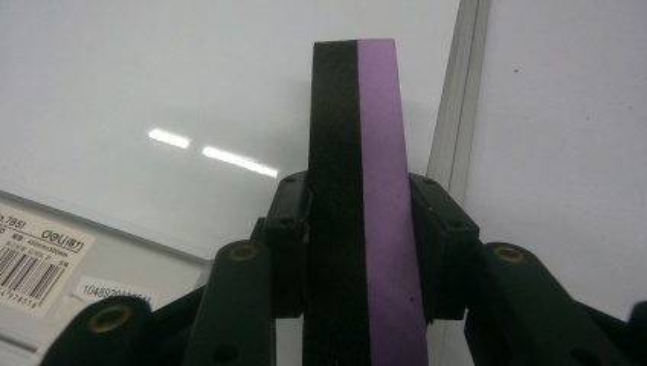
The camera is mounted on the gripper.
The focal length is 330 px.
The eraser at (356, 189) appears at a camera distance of 88 mm.
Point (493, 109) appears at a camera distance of 174 mm.
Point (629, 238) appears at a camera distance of 147 mm.
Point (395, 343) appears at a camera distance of 74 mm.
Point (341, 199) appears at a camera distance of 88 mm.
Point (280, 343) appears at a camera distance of 118 mm.
